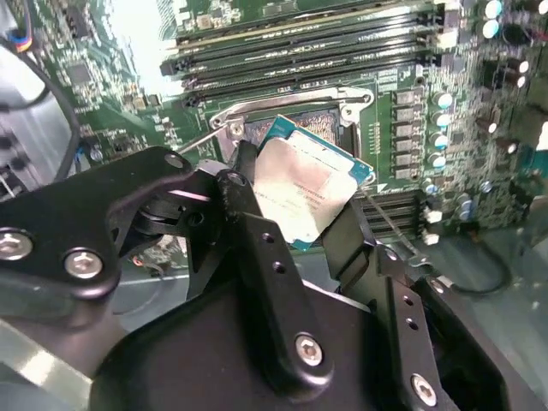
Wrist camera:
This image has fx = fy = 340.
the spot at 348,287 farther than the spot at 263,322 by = 58 mm
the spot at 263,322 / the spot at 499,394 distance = 63 mm
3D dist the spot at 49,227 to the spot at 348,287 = 97 mm
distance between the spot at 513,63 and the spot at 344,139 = 102 mm
